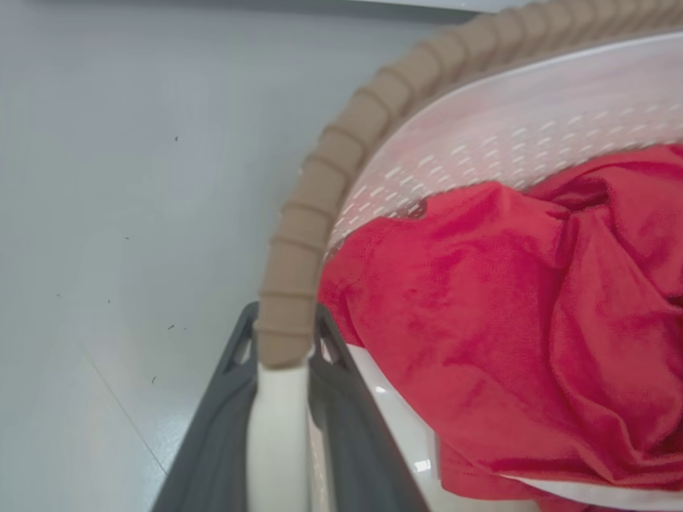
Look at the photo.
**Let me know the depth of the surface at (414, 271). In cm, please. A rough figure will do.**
20 centimetres.

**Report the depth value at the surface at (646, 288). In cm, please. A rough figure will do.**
18 centimetres.

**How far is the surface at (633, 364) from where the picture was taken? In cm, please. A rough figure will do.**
19 centimetres.

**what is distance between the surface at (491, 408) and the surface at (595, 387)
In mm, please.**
51 millimetres.

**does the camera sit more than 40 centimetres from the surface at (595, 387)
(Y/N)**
N.

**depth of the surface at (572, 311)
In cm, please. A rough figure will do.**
19 centimetres.

